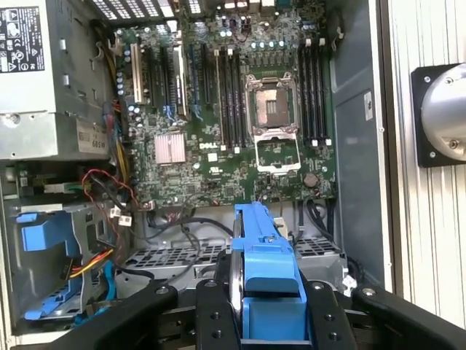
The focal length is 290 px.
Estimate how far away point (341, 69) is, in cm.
40.9
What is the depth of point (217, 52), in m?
0.416
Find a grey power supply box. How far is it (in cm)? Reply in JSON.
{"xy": [55, 89], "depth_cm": 29.6}
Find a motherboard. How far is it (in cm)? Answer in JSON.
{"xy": [223, 91], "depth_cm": 43.7}
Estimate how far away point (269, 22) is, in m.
0.434
